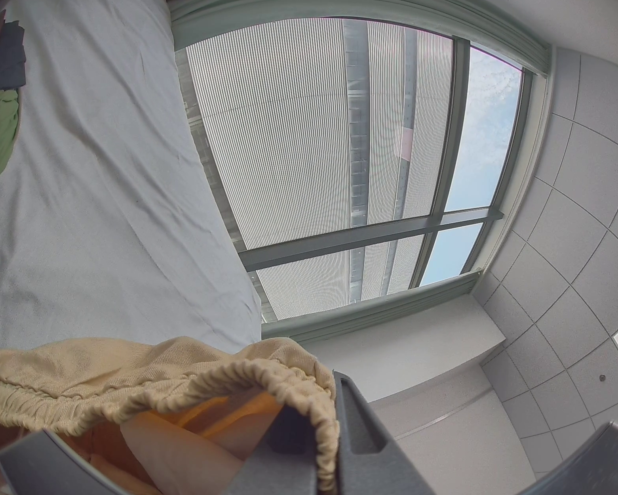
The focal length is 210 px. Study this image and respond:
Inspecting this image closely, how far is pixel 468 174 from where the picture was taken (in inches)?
57.58

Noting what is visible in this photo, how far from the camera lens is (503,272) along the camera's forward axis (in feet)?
5.639

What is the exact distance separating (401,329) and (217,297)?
2.023 meters

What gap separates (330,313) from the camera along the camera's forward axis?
1.864 meters

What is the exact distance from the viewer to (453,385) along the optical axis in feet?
5.867

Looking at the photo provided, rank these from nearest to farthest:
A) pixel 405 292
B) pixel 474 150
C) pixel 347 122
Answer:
pixel 347 122, pixel 474 150, pixel 405 292

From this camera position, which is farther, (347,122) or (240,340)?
(347,122)

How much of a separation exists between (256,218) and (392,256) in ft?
3.990

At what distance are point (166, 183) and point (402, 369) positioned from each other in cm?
230.3

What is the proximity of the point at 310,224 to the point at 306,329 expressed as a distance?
101.9 centimetres

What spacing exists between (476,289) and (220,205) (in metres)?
3.026

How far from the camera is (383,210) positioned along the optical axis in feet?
5.119

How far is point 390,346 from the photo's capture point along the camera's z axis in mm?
1929

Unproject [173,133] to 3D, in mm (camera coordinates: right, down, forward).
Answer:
(-521, -444, 663)

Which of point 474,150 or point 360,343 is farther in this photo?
point 360,343

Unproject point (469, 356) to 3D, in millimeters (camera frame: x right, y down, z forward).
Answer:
(1763, 1160, 1663)

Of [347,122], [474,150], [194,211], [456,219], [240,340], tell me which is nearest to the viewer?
[194,211]

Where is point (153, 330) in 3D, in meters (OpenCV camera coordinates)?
(-0.370, 0.184, 0.393)

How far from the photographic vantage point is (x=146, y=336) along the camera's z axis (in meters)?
0.364

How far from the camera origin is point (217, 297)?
32.68 inches

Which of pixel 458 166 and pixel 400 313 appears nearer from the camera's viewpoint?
pixel 458 166

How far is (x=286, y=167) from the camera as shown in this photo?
1222 mm

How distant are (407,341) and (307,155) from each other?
205.1 centimetres
